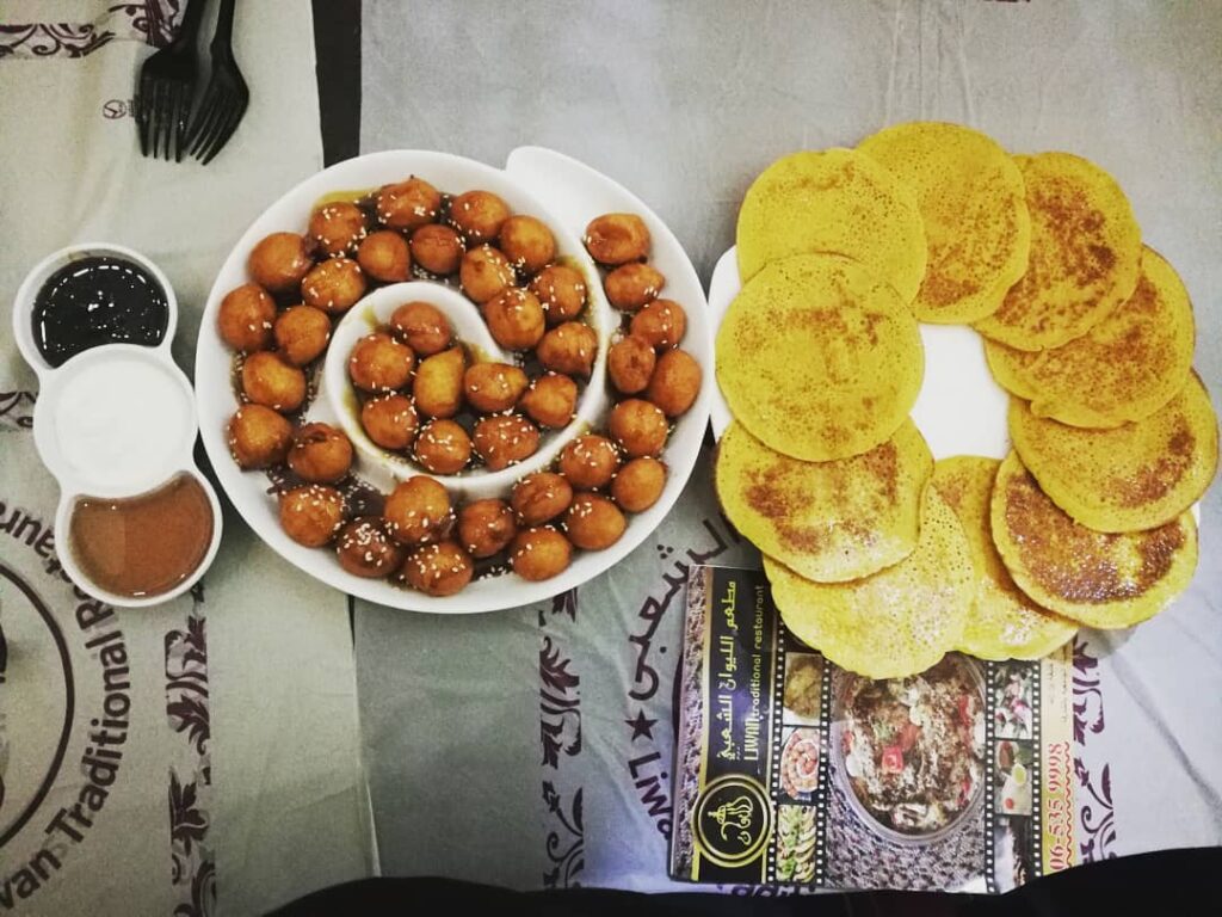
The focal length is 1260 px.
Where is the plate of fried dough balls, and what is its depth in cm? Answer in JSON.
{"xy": [456, 377], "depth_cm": 70.4}
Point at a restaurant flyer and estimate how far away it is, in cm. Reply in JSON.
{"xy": [861, 761], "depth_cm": 73.5}
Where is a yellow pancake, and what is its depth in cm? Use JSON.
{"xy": [825, 504], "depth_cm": 70.8}
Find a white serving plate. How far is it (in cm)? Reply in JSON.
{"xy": [522, 195], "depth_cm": 71.3}
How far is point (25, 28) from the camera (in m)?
0.750
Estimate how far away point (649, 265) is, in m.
0.727
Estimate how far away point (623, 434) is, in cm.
70.1
